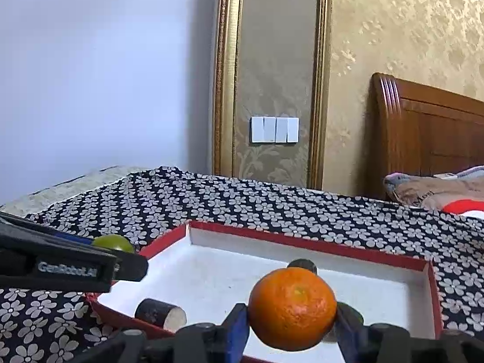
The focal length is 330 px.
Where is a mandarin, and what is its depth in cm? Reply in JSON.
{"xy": [293, 310], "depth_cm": 12.9}
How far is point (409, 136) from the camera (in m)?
1.27
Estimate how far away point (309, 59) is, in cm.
107.0
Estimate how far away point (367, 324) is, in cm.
30.7
